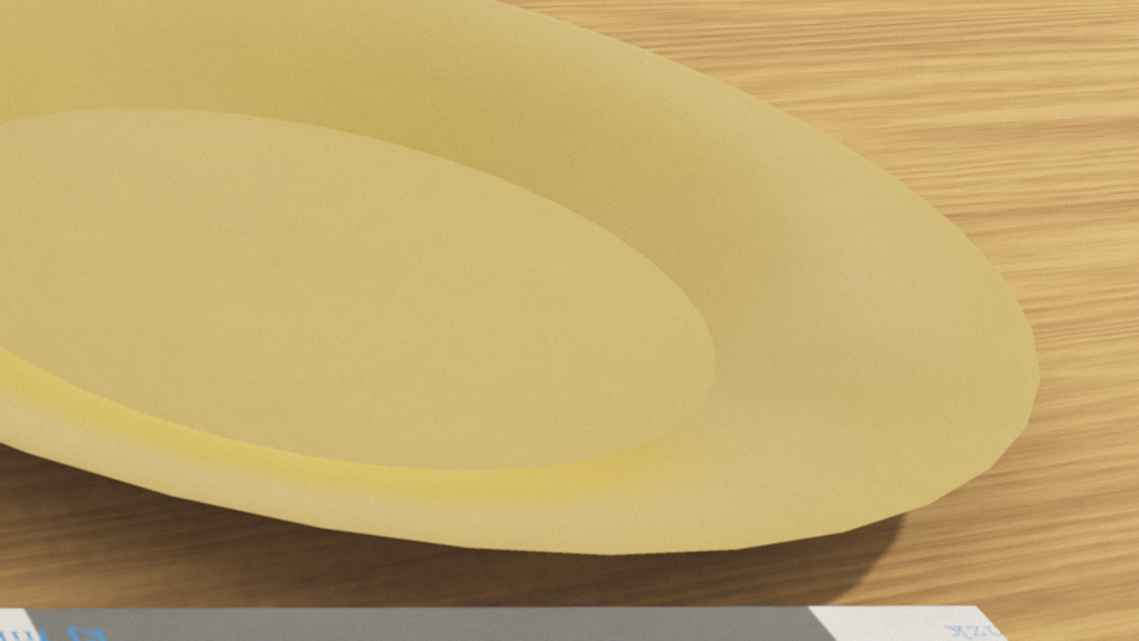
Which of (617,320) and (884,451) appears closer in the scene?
(884,451)

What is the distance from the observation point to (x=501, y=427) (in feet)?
1.939

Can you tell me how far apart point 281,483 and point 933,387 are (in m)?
0.119

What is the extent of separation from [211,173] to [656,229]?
0.072 meters

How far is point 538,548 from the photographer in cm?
52.9

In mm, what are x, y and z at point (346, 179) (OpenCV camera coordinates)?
(-36, -23, 665)

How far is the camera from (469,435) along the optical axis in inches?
23.08

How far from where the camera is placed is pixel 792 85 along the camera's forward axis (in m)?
0.767

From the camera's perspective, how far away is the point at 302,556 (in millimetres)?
550

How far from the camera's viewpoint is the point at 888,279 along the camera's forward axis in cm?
65.1

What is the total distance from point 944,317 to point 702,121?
2.97 inches

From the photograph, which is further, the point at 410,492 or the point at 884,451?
the point at 884,451

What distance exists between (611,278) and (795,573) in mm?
88

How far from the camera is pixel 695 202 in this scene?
0.675 metres

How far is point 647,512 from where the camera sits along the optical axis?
1.817ft

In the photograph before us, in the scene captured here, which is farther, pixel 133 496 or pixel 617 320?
pixel 617 320

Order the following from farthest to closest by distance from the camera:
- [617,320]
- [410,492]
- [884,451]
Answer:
[617,320] > [884,451] > [410,492]

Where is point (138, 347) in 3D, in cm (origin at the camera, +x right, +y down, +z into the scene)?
(-6.1, 0.4, 58.9)

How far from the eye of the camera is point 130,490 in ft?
1.826

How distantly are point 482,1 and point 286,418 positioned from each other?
0.160 meters

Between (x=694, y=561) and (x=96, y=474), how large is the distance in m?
0.084

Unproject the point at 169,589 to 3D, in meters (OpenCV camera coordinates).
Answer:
(-0.051, 0.035, 0.533)

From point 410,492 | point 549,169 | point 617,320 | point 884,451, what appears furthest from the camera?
point 549,169
